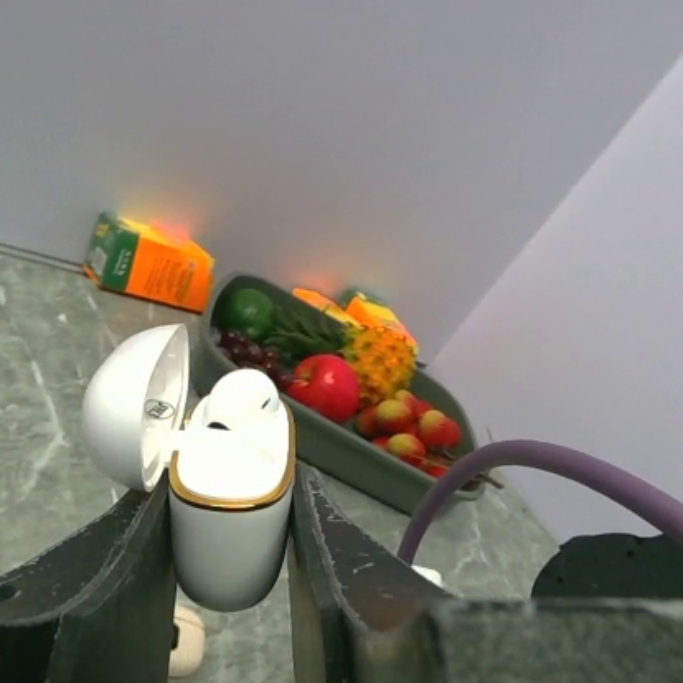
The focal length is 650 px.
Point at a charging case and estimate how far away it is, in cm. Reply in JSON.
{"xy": [231, 474], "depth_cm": 11.6}
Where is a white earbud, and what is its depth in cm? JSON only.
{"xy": [243, 396], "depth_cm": 13.5}
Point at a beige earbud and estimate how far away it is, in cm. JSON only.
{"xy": [185, 660], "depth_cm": 39.2}
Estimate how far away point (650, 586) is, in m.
0.223
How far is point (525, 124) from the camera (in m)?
0.834
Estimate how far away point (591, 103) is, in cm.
83.9
